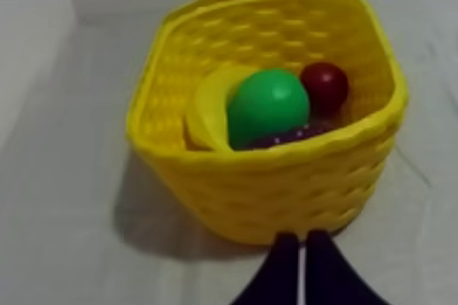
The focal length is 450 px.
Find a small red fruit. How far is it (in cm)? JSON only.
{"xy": [325, 85], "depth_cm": 39.9}
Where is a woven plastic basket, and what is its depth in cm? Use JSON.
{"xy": [272, 185], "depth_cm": 25.2}
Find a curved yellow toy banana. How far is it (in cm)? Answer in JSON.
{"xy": [205, 109], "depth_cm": 38.5}
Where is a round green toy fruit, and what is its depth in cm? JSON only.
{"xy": [268, 105], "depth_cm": 36.3}
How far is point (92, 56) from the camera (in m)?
0.584
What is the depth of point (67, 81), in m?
0.537
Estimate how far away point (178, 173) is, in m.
0.256
